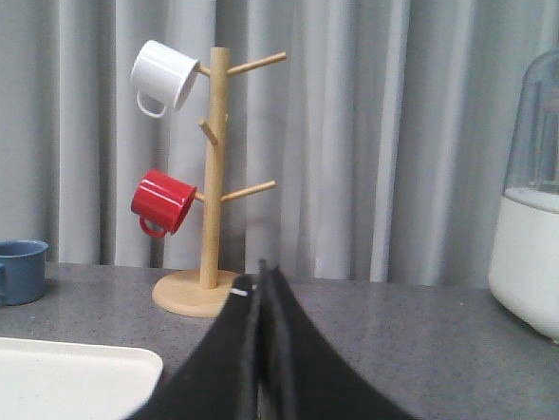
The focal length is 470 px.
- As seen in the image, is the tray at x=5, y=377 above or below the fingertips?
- Below
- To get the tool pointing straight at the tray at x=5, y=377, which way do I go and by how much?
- 23.8cm to the left, 25.8cm down
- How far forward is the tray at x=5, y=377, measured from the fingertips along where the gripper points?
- Approximately 25.1cm
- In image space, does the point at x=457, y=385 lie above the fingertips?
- No
